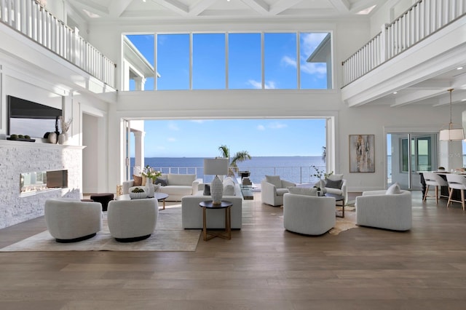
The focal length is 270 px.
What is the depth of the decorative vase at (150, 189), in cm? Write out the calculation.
Edge pixels: (148, 178), (151, 197)
True size ~ 39.3 cm
Apparent size = sqrt((151 - 148)**2 + (197 - 178)**2) = 19 px
Distance = focal length * true size / apparent size = 270 * 39.3 / 19 = 558.5 cm
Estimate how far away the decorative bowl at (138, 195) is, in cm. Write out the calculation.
Edge pixels: (129, 195), (146, 195)
True size ~ 30.0 cm
Apparent size = 146 - 129 = 17 px
Distance = focal length * true size / apparent size = 270 * 30.0 / 17 = 476.5 cm
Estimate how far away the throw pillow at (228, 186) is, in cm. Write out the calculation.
Edge pixels: (228, 177), (228, 196)
True size ~ 33.1 cm
Apparent size = 196 - 177 = 19 px
Distance = focal length * true size / apparent size = 270 * 33.1 / 19 = 470.4 cm
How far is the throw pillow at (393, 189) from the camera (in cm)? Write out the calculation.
Edge pixels: (386, 190), (401, 190)
True size ~ 25.2 cm
Apparent size = 401 - 386 = 15 px
Distance = focal length * true size / apparent size = 270 * 25.2 / 15 = 453.6 cm
